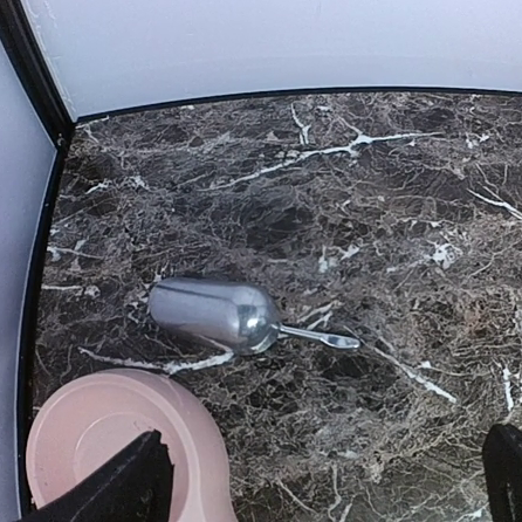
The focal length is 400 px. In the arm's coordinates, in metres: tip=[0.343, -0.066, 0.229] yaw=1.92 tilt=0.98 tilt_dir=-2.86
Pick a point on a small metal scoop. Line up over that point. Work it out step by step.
Small metal scoop: at (232, 316)
Going straight down, the gripper lands at: (298, 462)
Gap right in the image ~ -0.054 m
Gap up in the image ~ 0.107 m
Image right, in the arm's axes = (cos(yaw), sin(yaw)) = (cos(1.92), sin(1.92)) = (-0.342, 0.940)
Image up, in the arm's axes = (-sin(yaw), cos(yaw)) = (-0.940, -0.342)
Move = gap right * image right + gap up * image up = -0.054 * (-0.342, 0.940) + 0.107 * (-0.940, -0.342) = (-0.082, -0.087) m
New position = tip + move = (0.343, -0.066) + (-0.082, -0.087) = (0.261, -0.153) m
Distance to move = sqrt((-0.082)**2 + (-0.087)**2) = 0.120 m
Lined up before the move (within 0.02 m)? 0.120 >= 0.02, so no
